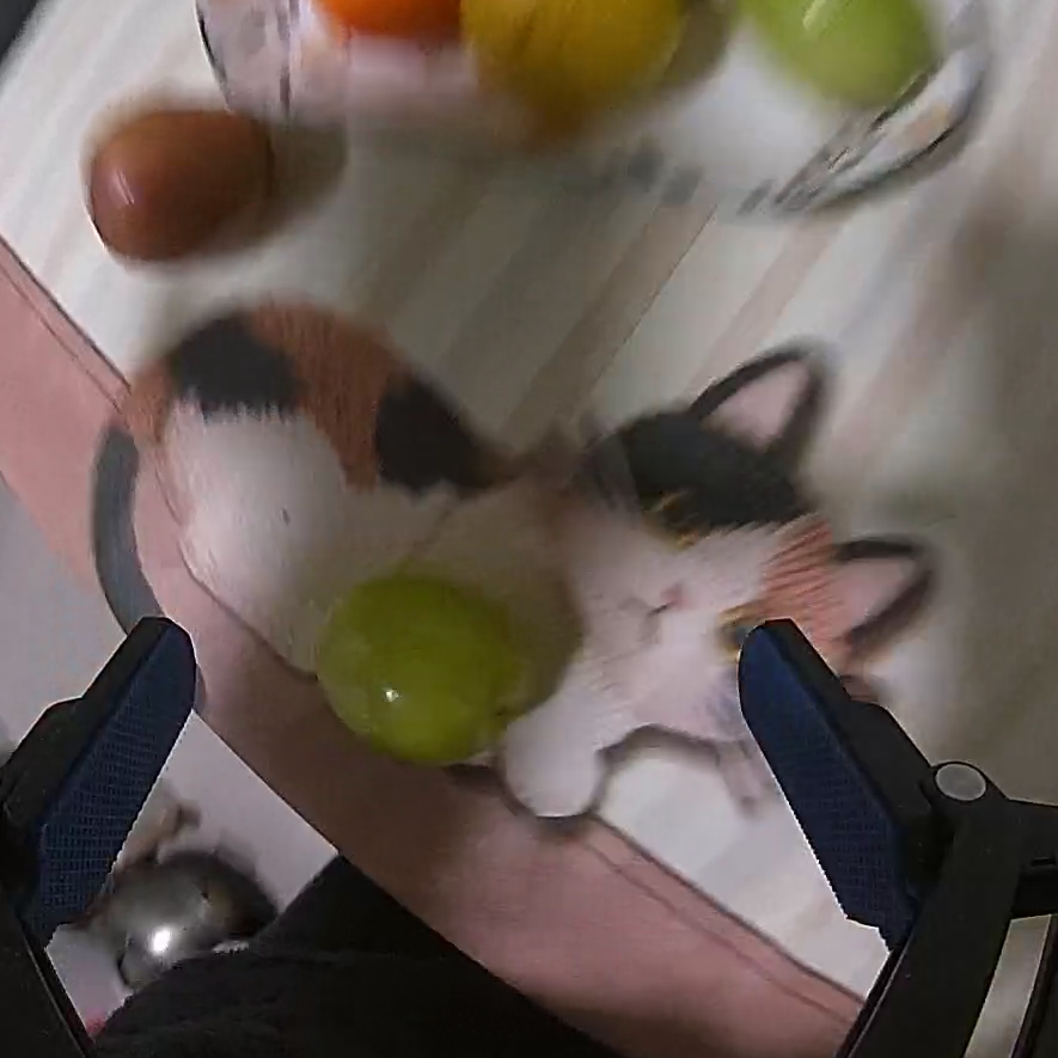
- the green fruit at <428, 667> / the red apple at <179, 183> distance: 16.0 centimeters
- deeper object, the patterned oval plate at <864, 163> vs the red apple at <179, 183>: the red apple
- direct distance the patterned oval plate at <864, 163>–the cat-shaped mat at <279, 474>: 20.7 centimeters
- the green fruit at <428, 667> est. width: 5.8 centimeters
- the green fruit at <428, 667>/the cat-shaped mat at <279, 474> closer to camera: the green fruit
